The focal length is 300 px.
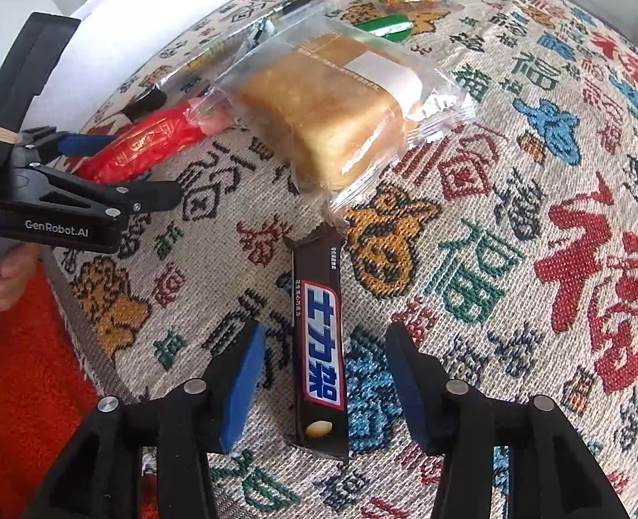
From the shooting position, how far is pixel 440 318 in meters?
0.126

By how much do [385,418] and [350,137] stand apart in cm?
11.9

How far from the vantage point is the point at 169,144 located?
16.7 centimetres

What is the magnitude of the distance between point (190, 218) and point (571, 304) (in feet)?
0.707

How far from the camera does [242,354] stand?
9.2 centimetres

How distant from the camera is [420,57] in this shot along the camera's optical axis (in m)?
0.121

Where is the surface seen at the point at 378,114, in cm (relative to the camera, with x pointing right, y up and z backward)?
(2.5, 6.0, -11.4)

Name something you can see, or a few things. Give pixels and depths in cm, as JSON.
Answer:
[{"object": "table", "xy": [572, 169], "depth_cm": 13.5}, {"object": "bagged bread loaf", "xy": [331, 120], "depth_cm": 11.5}, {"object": "dark chocolate bar", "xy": [319, 347], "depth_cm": 11.5}, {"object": "red packet", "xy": [148, 148], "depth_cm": 15.8}, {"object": "green packet", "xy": [387, 26], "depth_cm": 17.6}]

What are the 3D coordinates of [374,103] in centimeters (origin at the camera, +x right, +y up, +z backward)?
(2.3, 6.5, -11.4)

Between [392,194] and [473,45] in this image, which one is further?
[473,45]

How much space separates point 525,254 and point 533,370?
2.24 inches

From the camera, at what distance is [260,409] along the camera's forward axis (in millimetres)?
126

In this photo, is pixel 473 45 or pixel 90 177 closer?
pixel 90 177

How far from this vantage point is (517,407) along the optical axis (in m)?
0.068

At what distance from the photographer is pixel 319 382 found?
111 millimetres

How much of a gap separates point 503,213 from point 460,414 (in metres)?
0.112

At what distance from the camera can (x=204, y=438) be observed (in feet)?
0.204

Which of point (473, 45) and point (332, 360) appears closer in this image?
point (332, 360)
